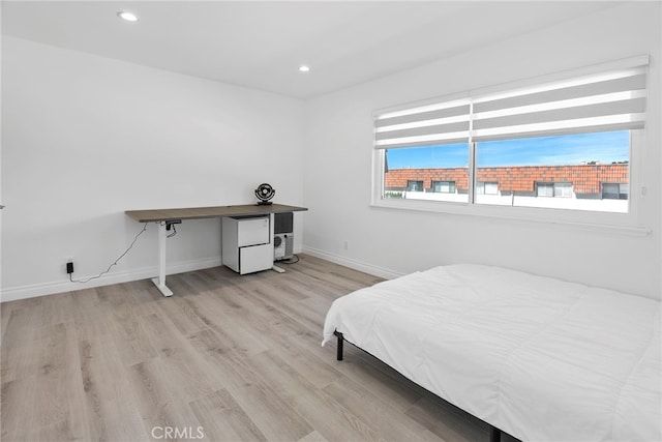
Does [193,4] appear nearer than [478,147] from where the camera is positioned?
Yes

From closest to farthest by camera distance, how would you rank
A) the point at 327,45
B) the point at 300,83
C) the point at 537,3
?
the point at 537,3 < the point at 327,45 < the point at 300,83

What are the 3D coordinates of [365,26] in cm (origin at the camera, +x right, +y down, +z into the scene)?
(29, -160, 277)

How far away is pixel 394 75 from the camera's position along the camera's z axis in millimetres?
3914

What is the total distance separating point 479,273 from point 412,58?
2238mm

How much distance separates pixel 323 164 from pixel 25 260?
356cm

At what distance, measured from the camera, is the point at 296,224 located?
5426 mm

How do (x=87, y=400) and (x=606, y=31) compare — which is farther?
(x=606, y=31)

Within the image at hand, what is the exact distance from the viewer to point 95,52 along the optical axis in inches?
136

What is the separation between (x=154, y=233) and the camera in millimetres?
4070

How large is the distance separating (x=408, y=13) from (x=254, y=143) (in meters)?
2.86

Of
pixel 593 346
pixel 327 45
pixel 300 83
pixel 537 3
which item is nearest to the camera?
pixel 593 346

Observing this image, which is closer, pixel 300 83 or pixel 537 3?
pixel 537 3

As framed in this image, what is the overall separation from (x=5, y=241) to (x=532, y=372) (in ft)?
14.2

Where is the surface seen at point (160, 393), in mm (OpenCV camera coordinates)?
(-966, 981, 1908)

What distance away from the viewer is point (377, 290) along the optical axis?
2.36 metres

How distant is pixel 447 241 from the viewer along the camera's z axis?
11.5ft

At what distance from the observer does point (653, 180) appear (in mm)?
2316

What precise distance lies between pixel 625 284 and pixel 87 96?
5130 millimetres

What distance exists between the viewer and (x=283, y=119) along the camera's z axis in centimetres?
510

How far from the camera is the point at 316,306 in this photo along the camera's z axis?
323 cm

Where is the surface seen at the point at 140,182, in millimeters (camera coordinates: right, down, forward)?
(-2221, -445, 3912)

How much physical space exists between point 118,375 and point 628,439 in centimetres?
251
